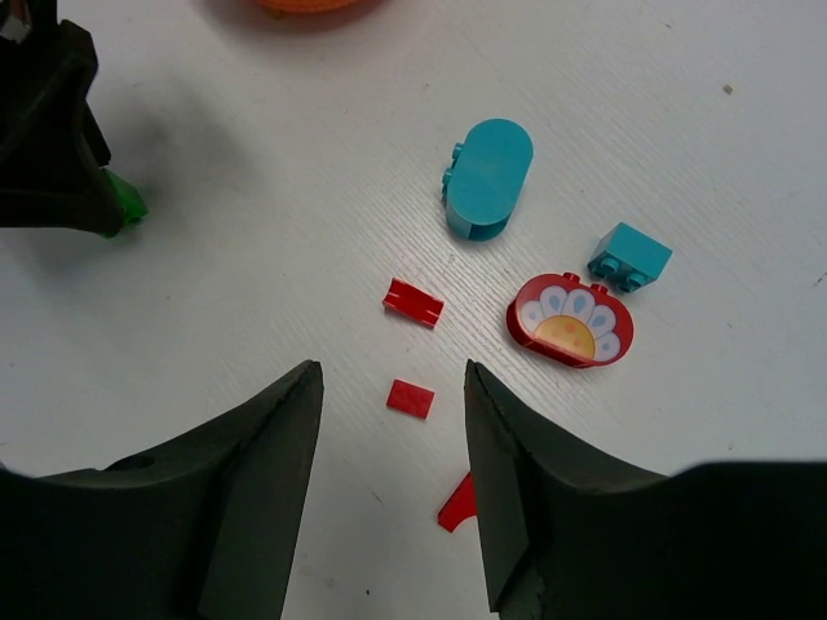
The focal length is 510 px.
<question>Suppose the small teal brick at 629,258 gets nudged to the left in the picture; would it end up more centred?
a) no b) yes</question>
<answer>b</answer>
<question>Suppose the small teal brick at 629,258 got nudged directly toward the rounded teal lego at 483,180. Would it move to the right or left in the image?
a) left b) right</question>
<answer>a</answer>
